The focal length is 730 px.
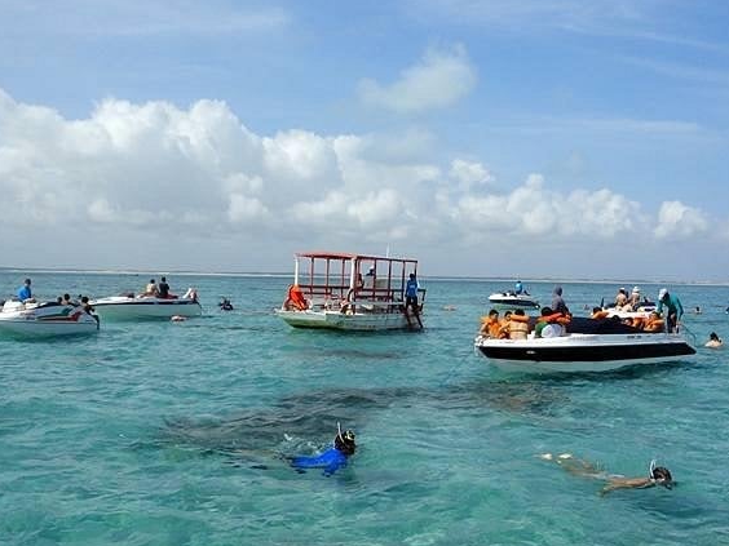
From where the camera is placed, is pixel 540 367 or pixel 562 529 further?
pixel 540 367

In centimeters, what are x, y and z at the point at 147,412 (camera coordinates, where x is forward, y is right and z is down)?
(1875, -564, 366)

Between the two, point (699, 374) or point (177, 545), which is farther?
point (699, 374)

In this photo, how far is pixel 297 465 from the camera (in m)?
13.6

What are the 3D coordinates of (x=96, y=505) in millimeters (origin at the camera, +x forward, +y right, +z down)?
(11365, -4287, 3728)

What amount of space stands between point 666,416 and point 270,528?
13.3 metres

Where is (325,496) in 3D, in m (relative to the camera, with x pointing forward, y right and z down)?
(12.05, -0.67, 3.80)

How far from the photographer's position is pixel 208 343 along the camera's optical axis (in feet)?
117

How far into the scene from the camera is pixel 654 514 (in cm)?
1148

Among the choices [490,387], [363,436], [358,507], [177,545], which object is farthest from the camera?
[490,387]

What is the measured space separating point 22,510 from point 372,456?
6.56 meters

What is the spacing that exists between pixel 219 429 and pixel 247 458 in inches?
115

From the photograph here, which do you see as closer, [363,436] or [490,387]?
[363,436]

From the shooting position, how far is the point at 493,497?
12.1 m

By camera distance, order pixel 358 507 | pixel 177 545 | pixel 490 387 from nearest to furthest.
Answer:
1. pixel 177 545
2. pixel 358 507
3. pixel 490 387

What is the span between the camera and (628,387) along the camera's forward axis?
2416cm

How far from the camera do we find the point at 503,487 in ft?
41.4

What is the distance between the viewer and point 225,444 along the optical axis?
15.4 metres

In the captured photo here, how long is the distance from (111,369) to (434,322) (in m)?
32.4

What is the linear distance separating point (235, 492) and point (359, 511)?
2.25m

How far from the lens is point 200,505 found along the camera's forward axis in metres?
11.4

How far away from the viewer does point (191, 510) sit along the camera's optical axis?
11.2m

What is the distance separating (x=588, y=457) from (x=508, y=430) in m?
2.80
